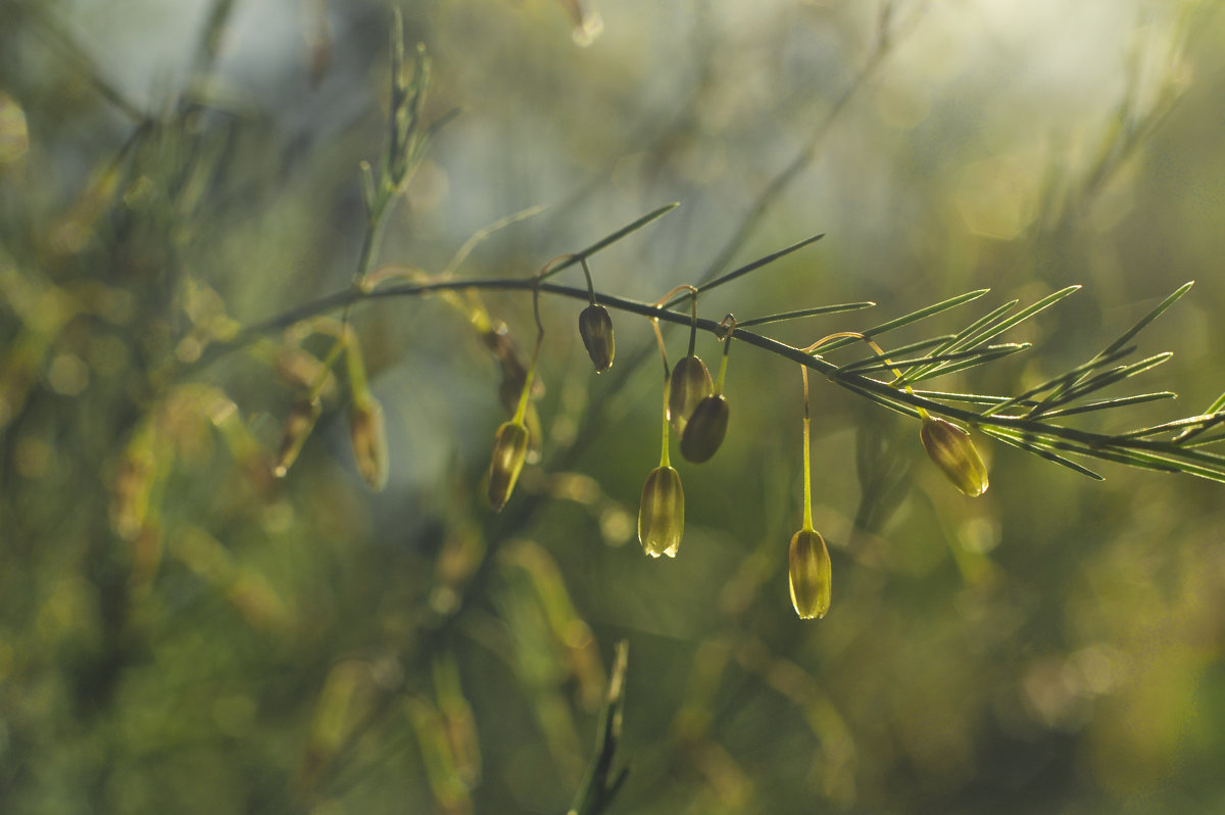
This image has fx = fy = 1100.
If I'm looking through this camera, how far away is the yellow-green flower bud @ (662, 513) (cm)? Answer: Depth: 6.8cm.
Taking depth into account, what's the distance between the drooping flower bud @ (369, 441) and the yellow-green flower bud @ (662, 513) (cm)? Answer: Close to 2.9cm.
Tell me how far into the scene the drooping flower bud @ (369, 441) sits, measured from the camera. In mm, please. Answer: 87mm from the camera.
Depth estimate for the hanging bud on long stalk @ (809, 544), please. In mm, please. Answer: It's roughly 68mm from the lens.
